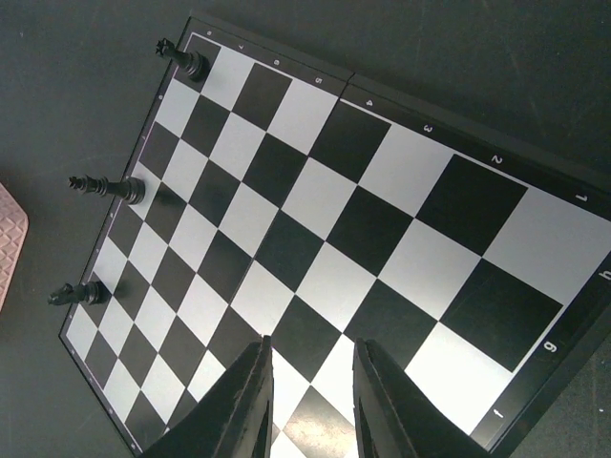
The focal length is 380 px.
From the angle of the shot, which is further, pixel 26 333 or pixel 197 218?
pixel 26 333

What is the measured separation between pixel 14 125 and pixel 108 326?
0.297 meters

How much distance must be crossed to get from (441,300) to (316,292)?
2.31 inches

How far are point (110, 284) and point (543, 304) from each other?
0.268 metres

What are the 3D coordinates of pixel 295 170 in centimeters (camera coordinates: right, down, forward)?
(-0.3, -3.1, 19.5)

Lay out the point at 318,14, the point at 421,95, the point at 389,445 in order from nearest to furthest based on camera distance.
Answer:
the point at 389,445, the point at 421,95, the point at 318,14

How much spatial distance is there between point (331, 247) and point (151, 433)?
17.8 centimetres

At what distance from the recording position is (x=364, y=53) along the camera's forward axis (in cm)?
19.7

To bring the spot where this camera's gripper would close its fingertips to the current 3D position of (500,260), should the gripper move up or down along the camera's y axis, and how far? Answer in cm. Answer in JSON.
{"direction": "up", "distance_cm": 2.1}

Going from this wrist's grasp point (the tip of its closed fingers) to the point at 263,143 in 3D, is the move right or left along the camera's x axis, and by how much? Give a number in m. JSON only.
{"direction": "left", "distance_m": 0.024}

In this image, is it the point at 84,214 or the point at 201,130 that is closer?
the point at 201,130

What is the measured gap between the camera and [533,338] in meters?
0.136

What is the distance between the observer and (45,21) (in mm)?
394

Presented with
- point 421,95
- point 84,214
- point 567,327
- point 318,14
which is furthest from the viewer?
point 84,214

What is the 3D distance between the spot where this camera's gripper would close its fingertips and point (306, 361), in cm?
9.4

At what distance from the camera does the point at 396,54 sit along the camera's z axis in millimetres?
187

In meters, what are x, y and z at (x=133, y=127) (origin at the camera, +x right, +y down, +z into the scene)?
(-0.135, -0.082, 0.297)

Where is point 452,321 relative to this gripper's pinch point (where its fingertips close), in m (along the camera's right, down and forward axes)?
(0.058, 0.003, 0.055)

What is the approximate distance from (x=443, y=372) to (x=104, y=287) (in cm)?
24.1

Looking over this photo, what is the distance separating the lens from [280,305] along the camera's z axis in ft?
0.637

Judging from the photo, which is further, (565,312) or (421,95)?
(421,95)

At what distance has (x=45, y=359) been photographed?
346 mm

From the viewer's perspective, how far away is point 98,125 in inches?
12.77

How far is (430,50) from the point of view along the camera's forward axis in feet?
0.587

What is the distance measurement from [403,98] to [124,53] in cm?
25.8

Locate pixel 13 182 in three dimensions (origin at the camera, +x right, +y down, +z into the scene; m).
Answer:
(-0.316, -0.052, 0.406)

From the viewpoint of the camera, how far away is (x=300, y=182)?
0.193 meters
